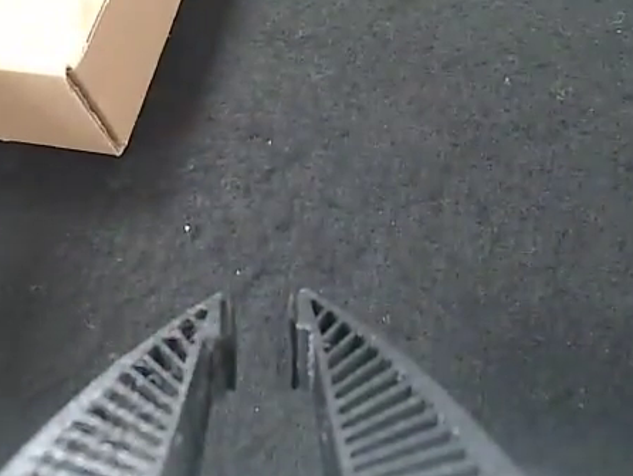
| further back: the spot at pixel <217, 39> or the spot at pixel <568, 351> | spot at pixel <217, 39> |
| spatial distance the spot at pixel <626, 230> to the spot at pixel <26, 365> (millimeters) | 210 |
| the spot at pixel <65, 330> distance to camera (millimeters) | 225 |
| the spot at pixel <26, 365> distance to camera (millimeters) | 221 |
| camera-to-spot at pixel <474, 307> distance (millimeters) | 211 |
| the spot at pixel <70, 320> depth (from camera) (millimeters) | 227 |
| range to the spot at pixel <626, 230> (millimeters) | 217 |
